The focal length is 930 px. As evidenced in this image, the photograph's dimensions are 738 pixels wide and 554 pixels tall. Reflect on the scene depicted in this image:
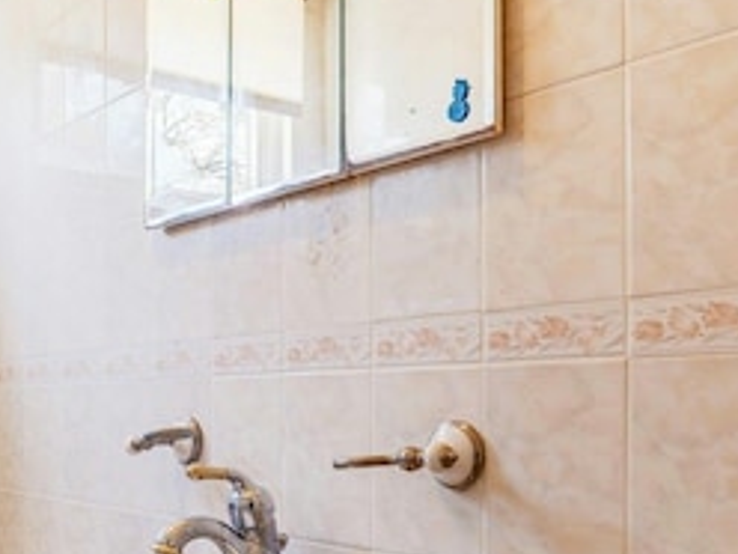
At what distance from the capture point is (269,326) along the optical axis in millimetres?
1279

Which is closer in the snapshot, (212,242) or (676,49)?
(676,49)

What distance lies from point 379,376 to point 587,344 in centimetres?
27

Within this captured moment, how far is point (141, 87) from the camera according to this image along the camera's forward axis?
1.58 m

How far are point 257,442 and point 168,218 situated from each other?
1.35ft

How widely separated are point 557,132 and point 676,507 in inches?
14.7

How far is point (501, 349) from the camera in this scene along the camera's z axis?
100 cm

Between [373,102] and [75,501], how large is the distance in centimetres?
94

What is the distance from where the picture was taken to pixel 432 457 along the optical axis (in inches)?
39.9

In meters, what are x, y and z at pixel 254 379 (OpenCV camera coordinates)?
(-0.16, 0.14, 1.29)

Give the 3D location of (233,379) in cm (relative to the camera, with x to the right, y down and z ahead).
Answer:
(-20, 15, 132)

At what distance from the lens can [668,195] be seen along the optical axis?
90 centimetres

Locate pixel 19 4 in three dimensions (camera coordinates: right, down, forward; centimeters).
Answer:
(-76, -59, 199)

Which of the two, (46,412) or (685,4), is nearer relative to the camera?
(685,4)

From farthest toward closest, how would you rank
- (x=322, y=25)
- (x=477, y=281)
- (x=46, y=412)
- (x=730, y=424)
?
(x=46, y=412) > (x=322, y=25) > (x=477, y=281) > (x=730, y=424)

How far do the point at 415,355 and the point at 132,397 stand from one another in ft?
2.04

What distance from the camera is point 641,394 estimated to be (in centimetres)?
90

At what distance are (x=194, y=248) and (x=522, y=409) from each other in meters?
0.64

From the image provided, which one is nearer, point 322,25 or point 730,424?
point 730,424

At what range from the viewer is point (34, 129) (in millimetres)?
1896

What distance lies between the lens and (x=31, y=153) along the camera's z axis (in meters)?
1.91

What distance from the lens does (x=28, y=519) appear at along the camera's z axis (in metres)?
1.78

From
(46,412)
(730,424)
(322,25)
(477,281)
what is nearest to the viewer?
(730,424)
